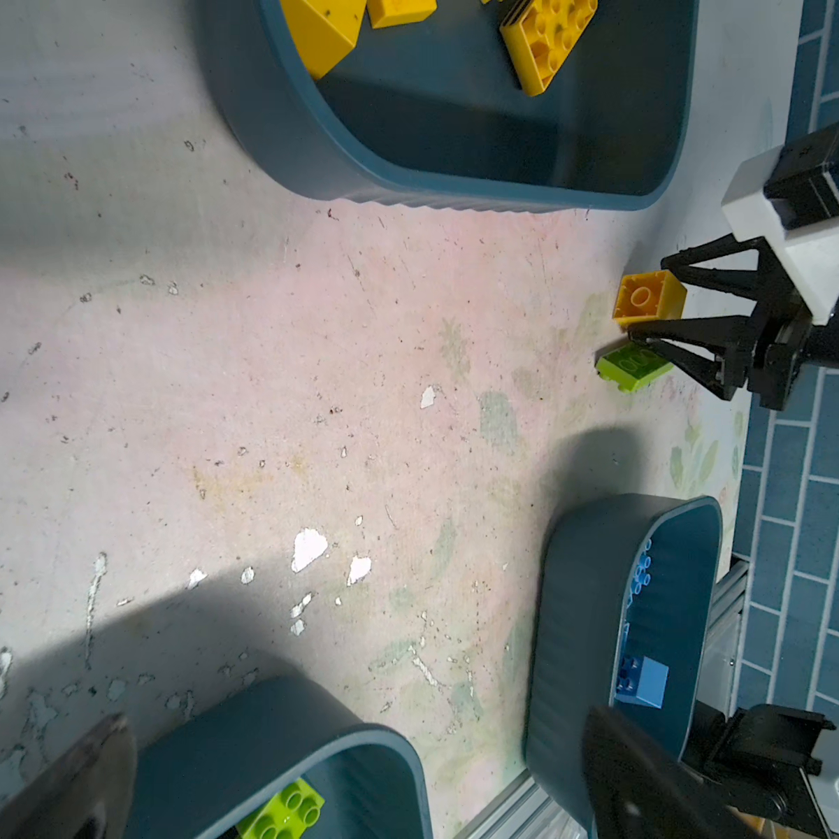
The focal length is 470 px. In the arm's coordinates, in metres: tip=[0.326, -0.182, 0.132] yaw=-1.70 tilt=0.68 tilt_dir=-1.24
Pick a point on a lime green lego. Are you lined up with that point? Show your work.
Lime green lego: pixel (292, 811)
Where the gripper would land if lowered vertically: (173, 540)
Gap right in the image ≈ 0.040 m
Gap up in the image ≈ -0.127 m
Image right, in the arm's axes = (cos(yaw), sin(yaw)) = (cos(-1.70), sin(-1.70)) = (-0.129, -0.992)
Image up, in the arm's axes = (-sin(yaw), cos(yaw)) = (0.992, -0.129)
Move = gap right * image right + gap up * image up = 0.040 * (-0.129, -0.992) + (-0.127) * (0.992, -0.129) = (-0.131, -0.023) m
Goal = tip + move = (0.326, -0.182) + (-0.131, -0.023) = (0.195, -0.205) m
Distance to move = sqrt((-0.131)^2 + (-0.023)^2) = 0.133 m
Lined up (within 0.02 m)? 0.133 >= 0.02, so no
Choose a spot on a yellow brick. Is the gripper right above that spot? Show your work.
Yellow brick: pixel (325, 27)
Where the gripper would land if lowered vertically: (173, 540)
Gap right in the image ≈ 0.051 m
Gap up in the image ≈ 0.172 m
Image right, in the arm's axes = (cos(yaw), sin(yaw)) = (cos(-1.70), sin(-1.70)) = (-0.129, -0.992)
Image up, in the arm's axes = (-sin(yaw), cos(yaw)) = (0.992, -0.129)
Move = gap right * image right + gap up * image up = 0.051 * (-0.129, -0.992) + 0.172 * (0.992, -0.129) = (0.164, -0.073) m
Goal = tip + move = (0.326, -0.182) + (0.164, -0.073) = (0.490, -0.255) m
Distance to move = sqrt(0.164^2 + (-0.073)^2) = 0.180 m
Lined up (within 0.02 m)? 0.180 >= 0.02, so no
